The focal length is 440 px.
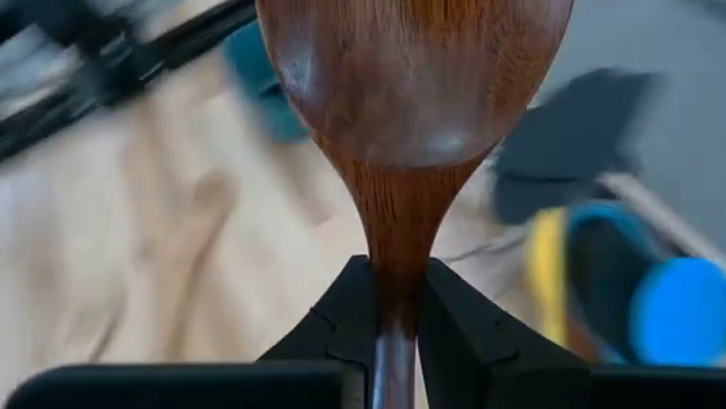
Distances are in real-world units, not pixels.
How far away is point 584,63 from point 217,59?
142.9cm

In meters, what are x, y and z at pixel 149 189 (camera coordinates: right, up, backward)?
(-0.258, 0.018, -0.525)

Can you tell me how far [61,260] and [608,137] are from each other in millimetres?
552

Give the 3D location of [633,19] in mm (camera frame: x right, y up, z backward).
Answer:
(1015, 695, -1662)

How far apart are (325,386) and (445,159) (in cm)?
6.0

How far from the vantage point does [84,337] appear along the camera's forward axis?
43.2 centimetres

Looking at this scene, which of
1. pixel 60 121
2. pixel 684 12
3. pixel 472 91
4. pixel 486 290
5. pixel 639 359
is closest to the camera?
pixel 472 91

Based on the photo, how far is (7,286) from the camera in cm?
49.1

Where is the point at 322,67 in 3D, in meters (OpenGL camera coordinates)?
(-0.008, 0.025, -0.081)

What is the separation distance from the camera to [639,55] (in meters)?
1.561

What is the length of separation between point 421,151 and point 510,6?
30 millimetres

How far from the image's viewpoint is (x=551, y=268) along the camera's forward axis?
26.5 cm

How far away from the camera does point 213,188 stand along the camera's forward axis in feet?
1.650

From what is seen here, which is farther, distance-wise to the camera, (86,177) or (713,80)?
(713,80)

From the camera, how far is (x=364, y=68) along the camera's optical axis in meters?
0.080

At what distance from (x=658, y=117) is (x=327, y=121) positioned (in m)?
1.644

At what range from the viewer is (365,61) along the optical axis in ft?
0.263

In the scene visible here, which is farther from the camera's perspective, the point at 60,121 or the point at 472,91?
the point at 60,121

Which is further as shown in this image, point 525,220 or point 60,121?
point 60,121

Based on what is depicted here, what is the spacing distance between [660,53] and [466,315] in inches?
73.70

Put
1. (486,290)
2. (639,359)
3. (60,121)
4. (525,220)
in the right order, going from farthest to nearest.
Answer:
1. (60,121)
2. (486,290)
3. (525,220)
4. (639,359)

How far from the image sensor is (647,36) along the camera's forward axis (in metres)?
1.599

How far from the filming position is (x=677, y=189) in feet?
4.157
